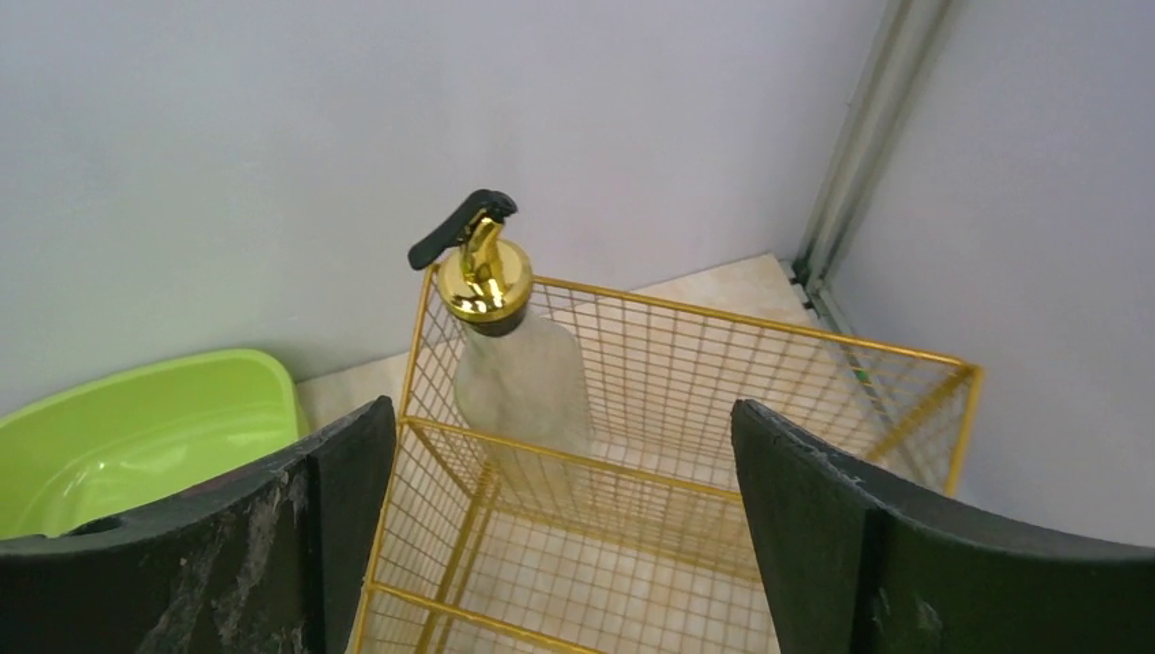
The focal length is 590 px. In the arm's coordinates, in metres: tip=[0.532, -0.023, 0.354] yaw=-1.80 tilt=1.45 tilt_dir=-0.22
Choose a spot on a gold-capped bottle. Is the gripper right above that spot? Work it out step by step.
Gold-capped bottle: at (519, 378)
Spot straight below the gripper: (619, 610)
Offset right in the image ~ -0.031 m
Offset up in the image ~ 0.062 m
Image right, in the arm's axes = (cos(yaw), sin(yaw)) = (cos(-1.80), sin(-1.80)) = (-0.227, -0.974)
Image up, in the arm's axes = (-sin(yaw), cos(yaw)) = (0.974, -0.227)
Move = offset right * image right + offset up * image up = -0.031 * (-0.227, -0.974) + 0.062 * (0.974, -0.227) = (0.067, 0.016) m
New position = tip + move = (0.532, -0.023) + (0.067, 0.016) = (0.599, -0.007) m
Distance to move = sqrt(0.067**2 + 0.016**2) = 0.069 m
Lined up (within 0.02 m)? 0.069 >= 0.02, so no
